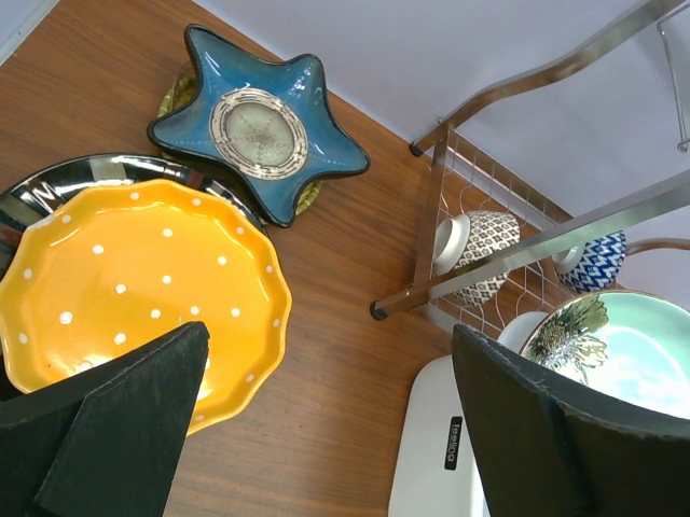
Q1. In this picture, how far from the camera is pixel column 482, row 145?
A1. I'd say 602 millimeters.

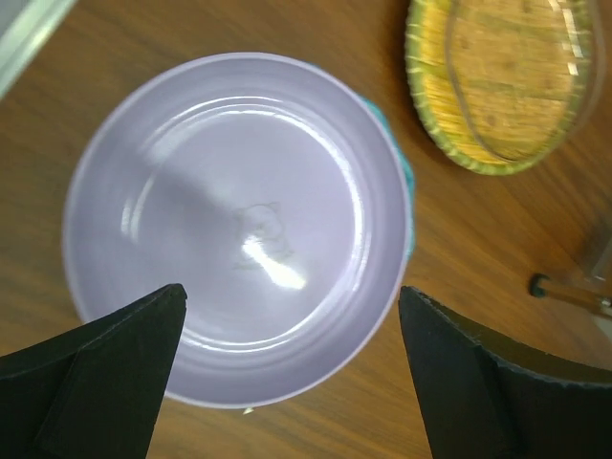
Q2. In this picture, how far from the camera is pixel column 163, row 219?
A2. I'd say 205 millimeters.

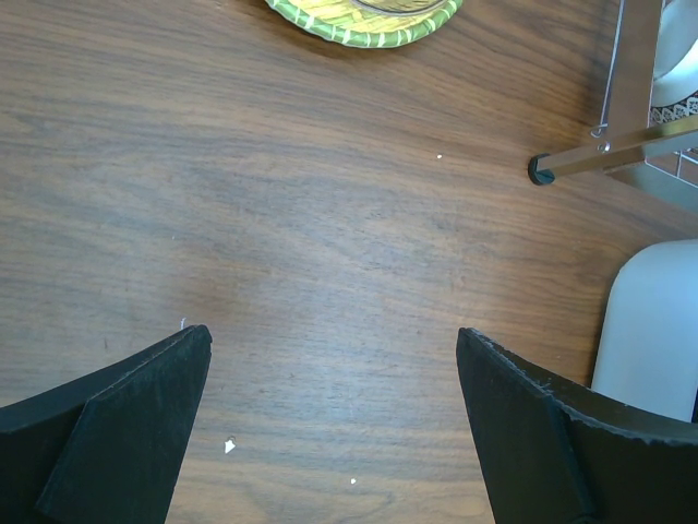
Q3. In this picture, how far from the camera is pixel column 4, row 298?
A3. I'd say 215 millimeters.

